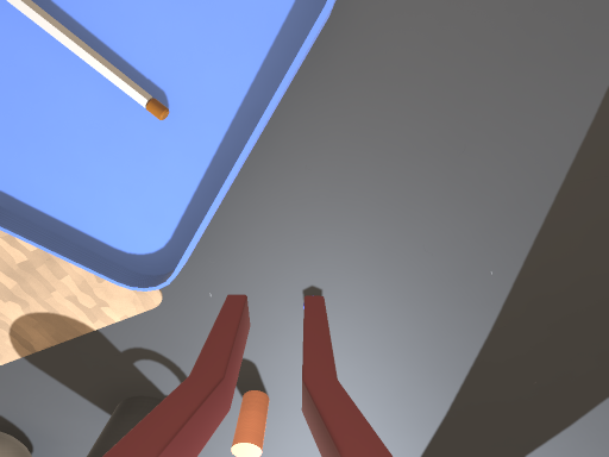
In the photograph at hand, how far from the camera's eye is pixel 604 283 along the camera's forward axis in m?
0.227

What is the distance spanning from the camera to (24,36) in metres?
0.158

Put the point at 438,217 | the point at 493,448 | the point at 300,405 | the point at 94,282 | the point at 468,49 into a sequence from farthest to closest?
the point at 493,448, the point at 300,405, the point at 94,282, the point at 438,217, the point at 468,49

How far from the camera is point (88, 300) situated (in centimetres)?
24.9

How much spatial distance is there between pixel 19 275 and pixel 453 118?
35.1 cm

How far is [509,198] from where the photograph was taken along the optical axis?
7.76 inches

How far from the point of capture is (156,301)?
0.811 ft

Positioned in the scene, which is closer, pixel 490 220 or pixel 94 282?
pixel 490 220

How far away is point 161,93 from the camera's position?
16.9 cm

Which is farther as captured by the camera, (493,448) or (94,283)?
(493,448)

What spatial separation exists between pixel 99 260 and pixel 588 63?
34.2 cm

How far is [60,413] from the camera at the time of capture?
33.1 cm

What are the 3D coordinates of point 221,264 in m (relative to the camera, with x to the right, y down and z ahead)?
(-0.066, 0.029, 0.230)

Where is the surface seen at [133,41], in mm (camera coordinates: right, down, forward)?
(-94, -103, 158)

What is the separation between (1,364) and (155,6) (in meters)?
0.372

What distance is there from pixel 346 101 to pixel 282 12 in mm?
57

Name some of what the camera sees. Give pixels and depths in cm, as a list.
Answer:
- pencil (90, 56): 15.5 cm
- cylinder (251, 425): 27.1 cm
- tray (115, 152): 18.6 cm

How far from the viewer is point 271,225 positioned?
0.212 metres
